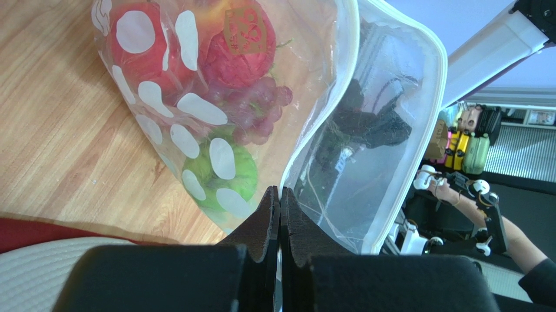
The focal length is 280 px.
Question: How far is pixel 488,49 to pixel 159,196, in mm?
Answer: 424 millimeters

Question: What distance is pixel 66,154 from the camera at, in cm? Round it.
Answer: 24 centimeters

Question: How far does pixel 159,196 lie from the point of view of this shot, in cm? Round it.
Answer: 31 centimeters

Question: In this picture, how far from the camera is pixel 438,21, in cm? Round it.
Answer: 63 centimeters

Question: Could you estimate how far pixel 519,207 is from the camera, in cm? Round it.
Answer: 362 centimeters

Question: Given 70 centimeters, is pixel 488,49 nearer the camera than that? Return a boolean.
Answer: True

